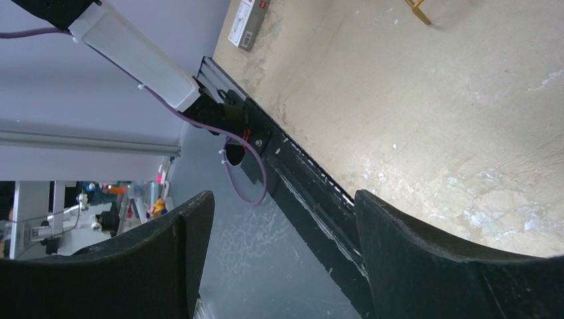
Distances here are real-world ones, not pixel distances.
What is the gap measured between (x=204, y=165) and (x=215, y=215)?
0.460 ft

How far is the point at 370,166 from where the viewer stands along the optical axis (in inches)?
15.78

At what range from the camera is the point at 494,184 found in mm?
292

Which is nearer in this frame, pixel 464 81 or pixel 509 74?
pixel 509 74

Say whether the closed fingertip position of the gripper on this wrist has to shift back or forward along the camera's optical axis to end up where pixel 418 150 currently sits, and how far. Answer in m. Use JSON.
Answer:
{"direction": "forward", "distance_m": 0.202}

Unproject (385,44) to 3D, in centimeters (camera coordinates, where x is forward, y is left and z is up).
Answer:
(38.9, -13.3, 16.3)

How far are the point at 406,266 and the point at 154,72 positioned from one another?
18.17 inches

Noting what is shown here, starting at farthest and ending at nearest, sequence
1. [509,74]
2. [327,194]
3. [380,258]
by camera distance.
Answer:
[327,194] > [509,74] > [380,258]

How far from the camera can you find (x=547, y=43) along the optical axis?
0.265 meters

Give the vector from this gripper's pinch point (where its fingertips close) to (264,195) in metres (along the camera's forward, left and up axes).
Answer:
(0.407, 0.043, -0.044)

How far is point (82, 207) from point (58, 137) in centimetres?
90.5

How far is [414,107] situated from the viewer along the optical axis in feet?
1.169

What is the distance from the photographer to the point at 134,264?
0.233 feet

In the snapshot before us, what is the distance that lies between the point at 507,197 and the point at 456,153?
6.5 centimetres

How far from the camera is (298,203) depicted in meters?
0.490

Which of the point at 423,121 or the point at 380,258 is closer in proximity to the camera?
the point at 380,258

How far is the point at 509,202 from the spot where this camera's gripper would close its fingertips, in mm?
258

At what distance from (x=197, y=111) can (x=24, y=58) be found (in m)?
0.428

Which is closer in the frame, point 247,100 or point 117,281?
point 117,281

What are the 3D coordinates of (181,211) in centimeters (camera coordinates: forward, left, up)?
(10.9, 4.0, -1.8)

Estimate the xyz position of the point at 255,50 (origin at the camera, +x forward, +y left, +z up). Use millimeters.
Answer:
(619, 68, 244)

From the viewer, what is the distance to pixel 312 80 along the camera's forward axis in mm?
489

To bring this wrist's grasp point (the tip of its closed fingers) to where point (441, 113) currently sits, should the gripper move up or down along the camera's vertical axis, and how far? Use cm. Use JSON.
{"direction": "up", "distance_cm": 7.3}

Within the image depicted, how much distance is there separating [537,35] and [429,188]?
0.179m

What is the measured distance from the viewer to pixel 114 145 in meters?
0.803

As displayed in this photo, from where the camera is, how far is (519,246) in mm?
275

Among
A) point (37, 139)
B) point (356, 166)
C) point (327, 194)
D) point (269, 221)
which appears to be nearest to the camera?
point (356, 166)
